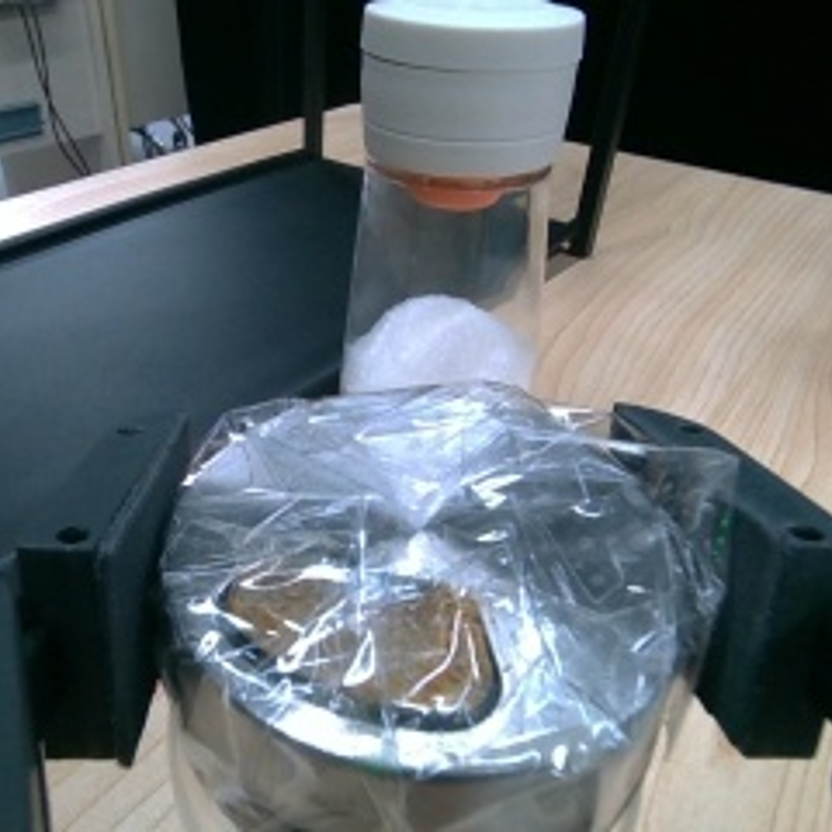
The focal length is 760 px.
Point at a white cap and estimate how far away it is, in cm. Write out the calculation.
Position in the image: (469, 60)
Edges: (362, 88), (570, 88)
Span in pixels = 570 - 362 = 208 px
True span ≈ 6.3 cm
Distance from the camera = focal length · true span / span in pixels = 760 · 6.3 / 208 = 23.0 cm
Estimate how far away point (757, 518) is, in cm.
7.5
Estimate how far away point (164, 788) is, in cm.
20.1
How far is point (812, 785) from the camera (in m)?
0.200
